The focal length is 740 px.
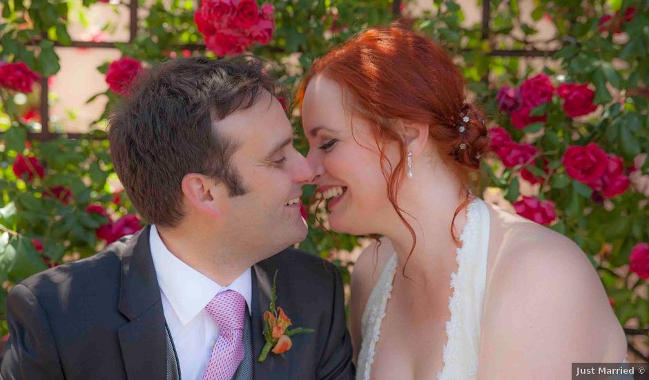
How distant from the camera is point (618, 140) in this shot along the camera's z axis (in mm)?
2865

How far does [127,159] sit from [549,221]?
1528 millimetres

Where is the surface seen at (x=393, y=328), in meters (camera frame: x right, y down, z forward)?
(0.25, 0.50, 2.68)

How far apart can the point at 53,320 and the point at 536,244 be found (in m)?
1.47

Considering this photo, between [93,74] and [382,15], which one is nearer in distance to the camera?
[382,15]

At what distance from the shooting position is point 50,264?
293 cm

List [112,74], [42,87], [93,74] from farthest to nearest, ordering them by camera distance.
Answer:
[93,74]
[42,87]
[112,74]

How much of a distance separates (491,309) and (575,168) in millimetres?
735

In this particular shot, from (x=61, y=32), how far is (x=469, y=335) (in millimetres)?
1977

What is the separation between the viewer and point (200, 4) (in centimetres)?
298

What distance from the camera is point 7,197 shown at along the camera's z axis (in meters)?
2.86

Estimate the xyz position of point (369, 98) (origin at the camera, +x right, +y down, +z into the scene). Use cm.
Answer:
(14, -29, 233)

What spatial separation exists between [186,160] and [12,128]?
0.95 metres

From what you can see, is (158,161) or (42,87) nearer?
(158,161)

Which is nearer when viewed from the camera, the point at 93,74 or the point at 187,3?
the point at 187,3

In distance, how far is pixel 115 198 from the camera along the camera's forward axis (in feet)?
9.84

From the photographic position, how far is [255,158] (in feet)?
7.68

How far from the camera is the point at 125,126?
7.74 feet

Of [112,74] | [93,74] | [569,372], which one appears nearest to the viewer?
[569,372]

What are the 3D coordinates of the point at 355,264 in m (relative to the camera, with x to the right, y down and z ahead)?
(0.13, 0.31, 3.02)

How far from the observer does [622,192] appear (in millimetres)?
2799

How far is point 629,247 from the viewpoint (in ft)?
9.73

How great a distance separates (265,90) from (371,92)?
14.1 inches
